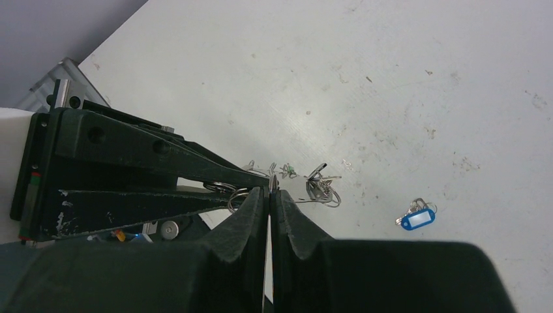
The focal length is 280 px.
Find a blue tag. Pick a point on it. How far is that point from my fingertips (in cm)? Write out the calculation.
Where the fingertips would meet: at (268, 190), depth ~ 14.9 cm
Blue tag: at (419, 218), depth ~ 40.9 cm
Ahead = object depth - fingertip depth = 40.9 - 14.9 = 26.0 cm
Right of the fingertips ~ 21.4 cm
Down from the fingertips ~ 7.3 cm
Distance = sqrt(ahead**2 + right**2 + down**2) = sqrt(26.0**2 + 21.4**2 + 7.3**2) = 34.5 cm
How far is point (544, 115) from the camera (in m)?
0.412
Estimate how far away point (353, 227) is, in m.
0.422
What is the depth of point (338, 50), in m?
0.463
